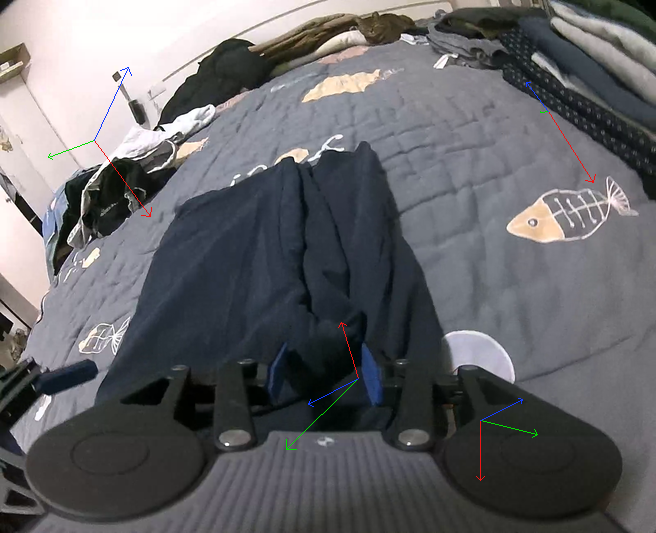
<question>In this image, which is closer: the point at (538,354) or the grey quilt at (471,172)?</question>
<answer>the point at (538,354)</answer>
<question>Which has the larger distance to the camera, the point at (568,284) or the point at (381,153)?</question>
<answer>the point at (381,153)</answer>
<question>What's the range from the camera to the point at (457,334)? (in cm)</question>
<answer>~17 centimeters</answer>
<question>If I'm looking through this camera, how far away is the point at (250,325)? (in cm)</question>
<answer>~17 centimeters</answer>
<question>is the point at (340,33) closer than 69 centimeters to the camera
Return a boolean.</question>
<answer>false</answer>
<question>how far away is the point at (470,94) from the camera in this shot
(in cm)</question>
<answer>~37 centimeters</answer>
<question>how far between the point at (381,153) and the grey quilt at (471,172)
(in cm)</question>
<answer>~12 centimeters</answer>
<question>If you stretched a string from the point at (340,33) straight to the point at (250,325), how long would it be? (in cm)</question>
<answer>~146 centimeters</answer>
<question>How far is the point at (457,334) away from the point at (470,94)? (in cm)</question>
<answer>~40 centimeters</answer>
